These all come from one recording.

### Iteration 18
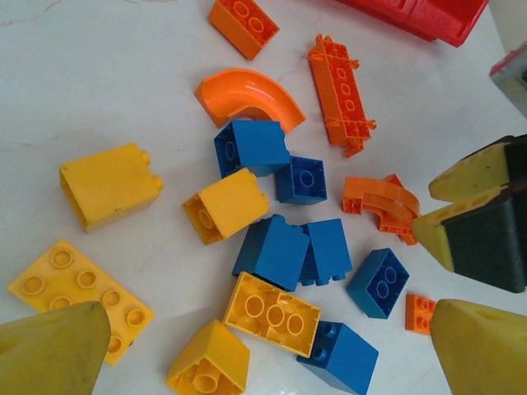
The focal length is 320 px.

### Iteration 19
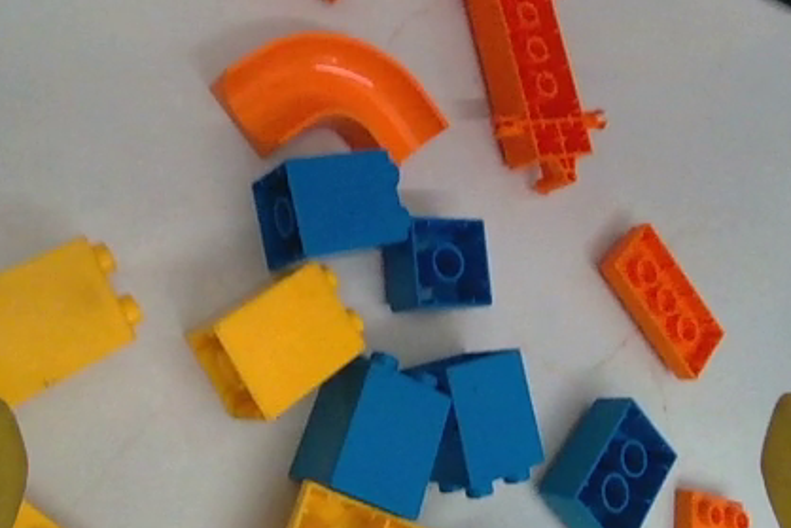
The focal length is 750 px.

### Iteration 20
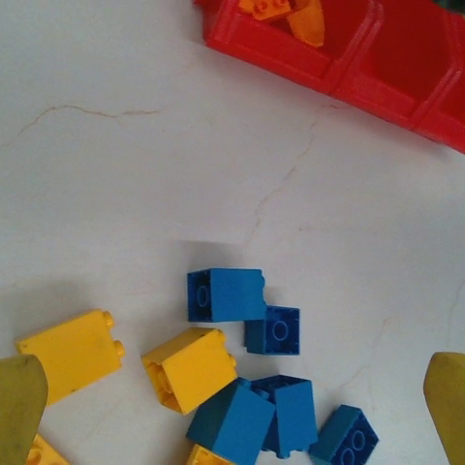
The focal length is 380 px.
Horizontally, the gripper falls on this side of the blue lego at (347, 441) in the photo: left
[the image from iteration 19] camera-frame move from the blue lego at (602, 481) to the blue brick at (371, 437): 8.4 cm left, 3.5 cm up and 4.9 cm back
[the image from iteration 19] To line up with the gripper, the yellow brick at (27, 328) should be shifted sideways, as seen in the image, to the right.
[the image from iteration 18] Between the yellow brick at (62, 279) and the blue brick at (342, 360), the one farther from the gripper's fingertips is the blue brick.
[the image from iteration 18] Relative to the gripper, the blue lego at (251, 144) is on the left.
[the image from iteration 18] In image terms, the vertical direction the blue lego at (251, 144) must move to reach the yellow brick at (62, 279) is down.
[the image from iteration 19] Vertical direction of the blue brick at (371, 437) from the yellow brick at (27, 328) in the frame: down
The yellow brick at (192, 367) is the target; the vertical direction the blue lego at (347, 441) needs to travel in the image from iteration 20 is up.
